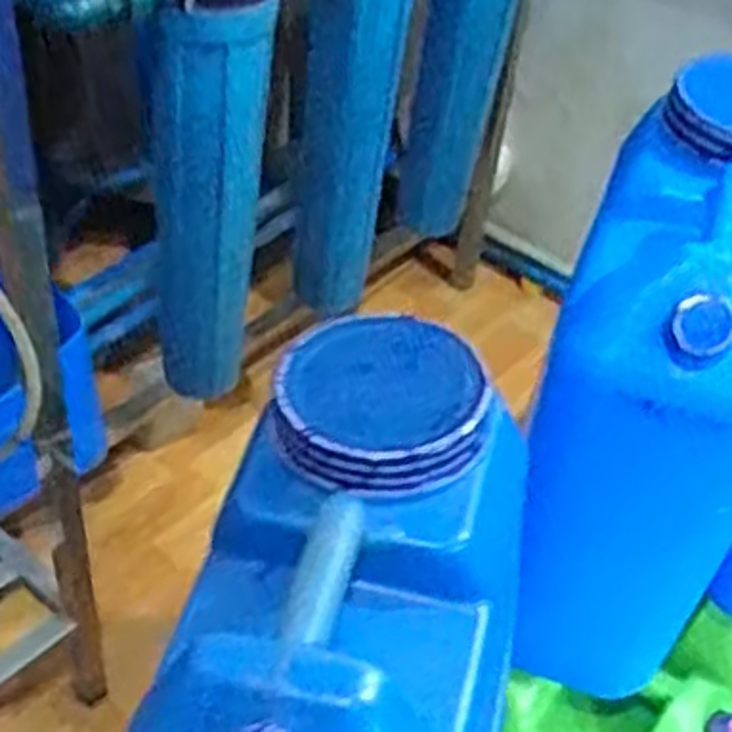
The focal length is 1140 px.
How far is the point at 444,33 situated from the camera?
174.2 centimetres

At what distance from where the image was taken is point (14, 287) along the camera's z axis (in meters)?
1.458

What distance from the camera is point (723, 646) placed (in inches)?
46.24

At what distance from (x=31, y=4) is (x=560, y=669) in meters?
0.769

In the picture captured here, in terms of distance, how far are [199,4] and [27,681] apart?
0.877 m

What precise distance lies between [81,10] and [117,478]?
89.4 centimetres

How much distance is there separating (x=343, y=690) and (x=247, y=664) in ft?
0.149

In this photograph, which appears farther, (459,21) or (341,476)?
(459,21)

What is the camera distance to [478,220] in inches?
92.61

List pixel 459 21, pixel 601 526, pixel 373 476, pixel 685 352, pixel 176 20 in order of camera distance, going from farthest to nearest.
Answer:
pixel 459 21 → pixel 176 20 → pixel 601 526 → pixel 685 352 → pixel 373 476

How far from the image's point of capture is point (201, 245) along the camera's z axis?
1.584 m

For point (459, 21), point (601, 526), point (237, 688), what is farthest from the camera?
point (459, 21)

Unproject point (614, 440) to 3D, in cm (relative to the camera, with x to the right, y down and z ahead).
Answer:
(16.7, 5.4, 80.6)

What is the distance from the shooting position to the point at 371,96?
65.32 inches

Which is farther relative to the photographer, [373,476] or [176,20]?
[176,20]

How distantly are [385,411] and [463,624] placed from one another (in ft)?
0.413

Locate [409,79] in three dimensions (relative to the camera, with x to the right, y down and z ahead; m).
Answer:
(0.058, -0.419, 1.818)

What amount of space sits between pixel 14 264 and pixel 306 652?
1035 millimetres

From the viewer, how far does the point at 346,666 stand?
510 millimetres

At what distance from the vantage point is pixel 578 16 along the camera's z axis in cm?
200.0

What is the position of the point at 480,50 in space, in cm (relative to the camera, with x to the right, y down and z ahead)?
(15.5, -43.8, 174.6)

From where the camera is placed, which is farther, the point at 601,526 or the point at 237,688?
the point at 601,526

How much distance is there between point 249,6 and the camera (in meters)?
1.179
